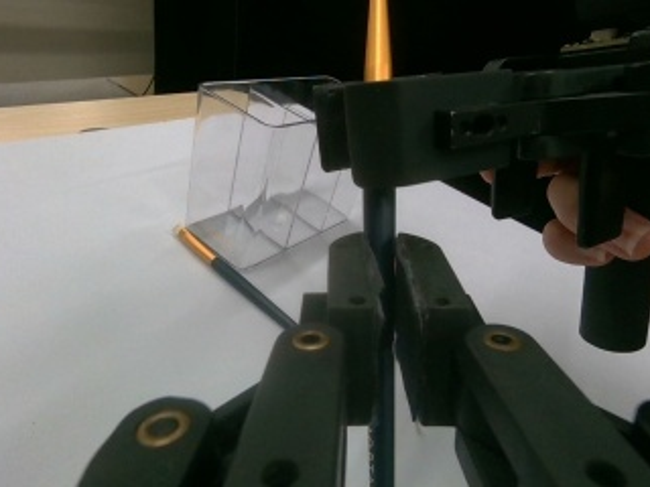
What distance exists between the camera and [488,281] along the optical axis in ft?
1.178

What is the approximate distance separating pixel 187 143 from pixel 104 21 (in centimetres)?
136.1

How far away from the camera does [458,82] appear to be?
3.71 inches

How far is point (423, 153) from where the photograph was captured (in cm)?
9.5

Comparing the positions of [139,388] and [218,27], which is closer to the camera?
[139,388]

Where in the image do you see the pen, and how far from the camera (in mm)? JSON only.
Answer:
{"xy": [376, 216], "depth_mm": 101}

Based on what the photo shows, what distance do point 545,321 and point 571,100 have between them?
0.916ft

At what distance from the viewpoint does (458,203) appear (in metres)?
0.464

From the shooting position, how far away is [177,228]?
1.005 feet

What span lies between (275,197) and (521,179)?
0.510ft

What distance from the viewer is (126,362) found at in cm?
21.3

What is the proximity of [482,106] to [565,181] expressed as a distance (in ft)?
0.251

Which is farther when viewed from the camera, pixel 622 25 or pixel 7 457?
pixel 7 457

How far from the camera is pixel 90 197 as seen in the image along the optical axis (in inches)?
12.14

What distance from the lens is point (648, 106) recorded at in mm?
96

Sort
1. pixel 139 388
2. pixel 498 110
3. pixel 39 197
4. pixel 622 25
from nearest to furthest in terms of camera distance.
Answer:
pixel 498 110
pixel 622 25
pixel 139 388
pixel 39 197

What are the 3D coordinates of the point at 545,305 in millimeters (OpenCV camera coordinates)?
(179, 50, 352)

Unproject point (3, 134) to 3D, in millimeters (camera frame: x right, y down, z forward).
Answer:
(-270, -91, 376)

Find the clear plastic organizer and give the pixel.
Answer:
[258, 167]
